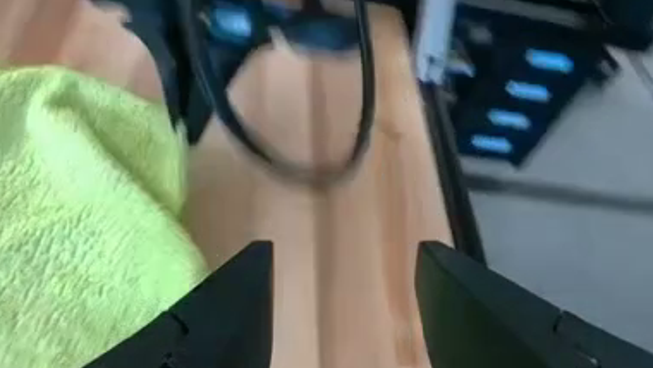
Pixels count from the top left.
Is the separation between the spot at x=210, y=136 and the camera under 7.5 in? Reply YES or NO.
NO.
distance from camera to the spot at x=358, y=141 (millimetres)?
Depth: 413 mm.
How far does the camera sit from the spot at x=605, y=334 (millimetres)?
Maybe 70 mm.
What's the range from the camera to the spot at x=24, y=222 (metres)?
Around 0.308 m.
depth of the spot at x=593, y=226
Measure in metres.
Approximately 1.701 m.
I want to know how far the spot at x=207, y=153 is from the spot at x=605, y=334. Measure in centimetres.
The distance is about 32.6 cm.
